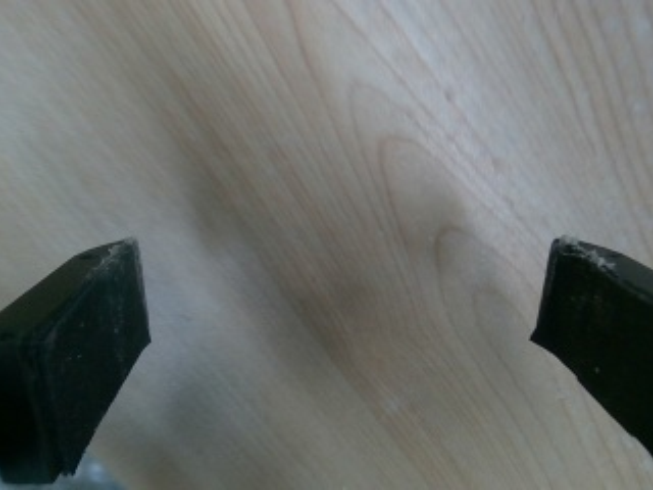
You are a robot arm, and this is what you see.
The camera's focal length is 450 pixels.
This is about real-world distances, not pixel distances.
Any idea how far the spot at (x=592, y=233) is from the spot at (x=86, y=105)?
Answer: 5.5 in
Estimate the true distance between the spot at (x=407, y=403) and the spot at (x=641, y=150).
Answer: 3.8 in
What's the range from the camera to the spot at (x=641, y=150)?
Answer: 4.7 in
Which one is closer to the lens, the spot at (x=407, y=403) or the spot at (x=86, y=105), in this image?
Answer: the spot at (x=86, y=105)
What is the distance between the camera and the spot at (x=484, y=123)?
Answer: 4.5 in
